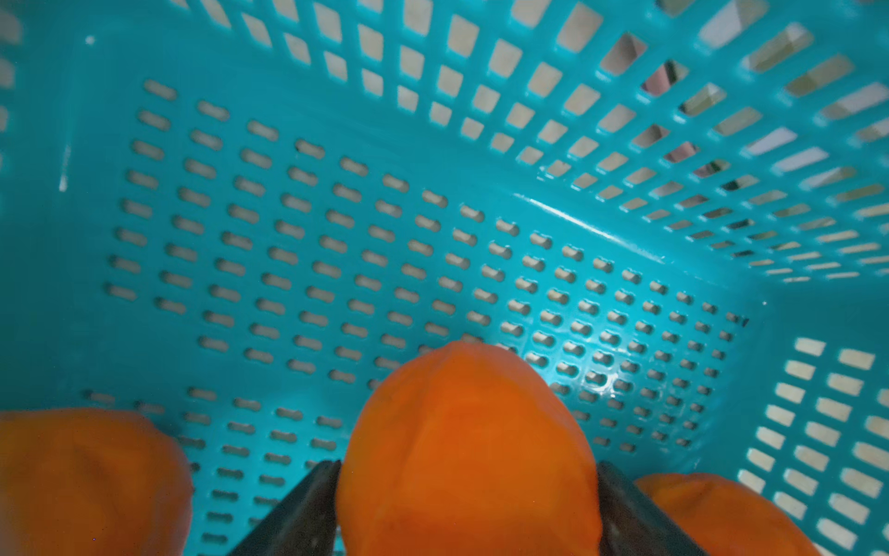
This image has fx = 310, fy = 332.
1. Is the teal basket at (307, 190) positioned less than 0.13 m from the arm's fingertips?
Yes.
